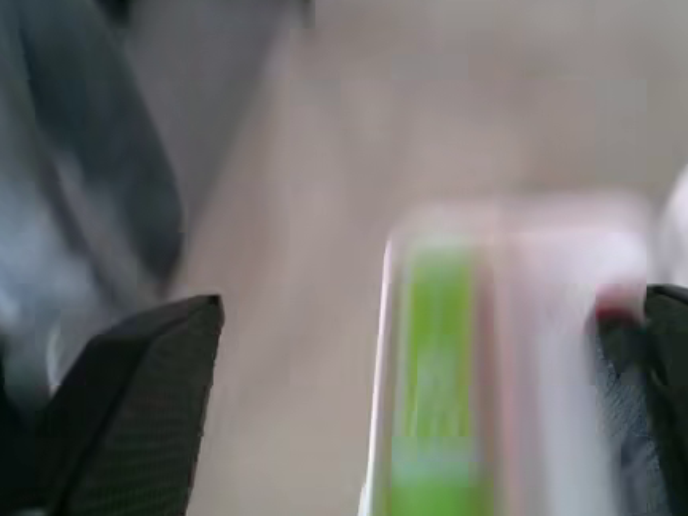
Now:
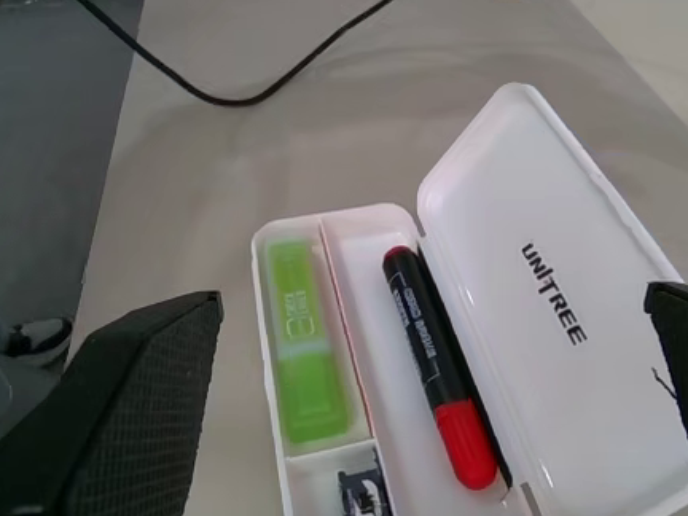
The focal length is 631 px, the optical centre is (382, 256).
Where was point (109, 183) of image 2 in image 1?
[236, 141]
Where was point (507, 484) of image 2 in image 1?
out of view
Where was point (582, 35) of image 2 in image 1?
out of view
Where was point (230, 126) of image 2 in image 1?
[399, 62]
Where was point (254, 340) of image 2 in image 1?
[371, 416]
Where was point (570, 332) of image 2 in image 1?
out of view
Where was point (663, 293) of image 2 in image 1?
on the gripper
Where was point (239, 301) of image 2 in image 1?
[362, 347]
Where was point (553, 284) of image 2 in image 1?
out of view
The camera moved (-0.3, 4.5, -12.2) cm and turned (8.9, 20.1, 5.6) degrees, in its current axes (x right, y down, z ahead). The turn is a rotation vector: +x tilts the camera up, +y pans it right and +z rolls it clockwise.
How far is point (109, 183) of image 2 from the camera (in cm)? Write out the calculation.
Same point in image 1: (236, 141)
Lens distortion: small
With the camera's turn undone = (236, 141) rotated by (-8.9, -20.1, -5.6) degrees = (-33, 259)
Parallax in x = -33 - 109 = -142 px
Pixels from centre = -33 - 382 = -415 px
Depth = (focal length × move right - pixels from centre × move ahead) / parallax = (631 × (-0.3) - (-415) × (-12.2)) / (-142) = (-189.3 - 5063) / (-142) = -5252.3 / (-142) = 37.0 cm
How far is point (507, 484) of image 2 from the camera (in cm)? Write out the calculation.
Same point in image 1: out of view, so can't triangulate
Estimated depth ≈ 24.9 cm
